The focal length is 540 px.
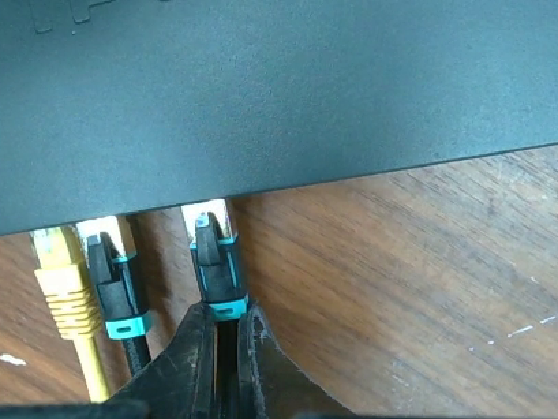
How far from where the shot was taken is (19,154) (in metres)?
0.124

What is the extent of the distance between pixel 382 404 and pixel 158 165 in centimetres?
9.5

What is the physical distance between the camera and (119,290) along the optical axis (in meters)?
0.134

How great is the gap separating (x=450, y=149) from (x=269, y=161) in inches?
1.49

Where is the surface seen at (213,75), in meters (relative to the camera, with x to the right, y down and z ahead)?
(-0.014, -0.028, 0.116)

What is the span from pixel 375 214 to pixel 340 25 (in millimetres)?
52

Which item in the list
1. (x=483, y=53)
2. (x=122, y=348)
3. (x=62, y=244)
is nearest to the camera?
(x=483, y=53)

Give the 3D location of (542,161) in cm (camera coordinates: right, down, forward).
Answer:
(6.4, -1.1, 13.8)

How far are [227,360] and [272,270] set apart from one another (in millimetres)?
31

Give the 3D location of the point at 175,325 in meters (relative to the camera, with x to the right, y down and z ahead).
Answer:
(-0.031, 0.035, 0.157)

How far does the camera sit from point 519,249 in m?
0.143

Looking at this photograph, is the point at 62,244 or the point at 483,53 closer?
the point at 483,53

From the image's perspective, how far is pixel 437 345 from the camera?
0.150m

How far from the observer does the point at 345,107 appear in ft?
0.378

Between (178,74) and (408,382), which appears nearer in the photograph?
(178,74)

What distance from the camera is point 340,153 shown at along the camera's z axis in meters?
0.117

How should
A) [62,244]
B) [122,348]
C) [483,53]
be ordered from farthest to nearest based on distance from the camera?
1. [122,348]
2. [62,244]
3. [483,53]

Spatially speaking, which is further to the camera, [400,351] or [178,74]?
[400,351]

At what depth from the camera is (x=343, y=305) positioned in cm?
15.1

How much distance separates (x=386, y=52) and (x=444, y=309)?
7.2 cm

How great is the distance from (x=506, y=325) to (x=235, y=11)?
0.106 metres

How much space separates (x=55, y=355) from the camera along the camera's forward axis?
164mm

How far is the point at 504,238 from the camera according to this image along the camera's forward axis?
143mm
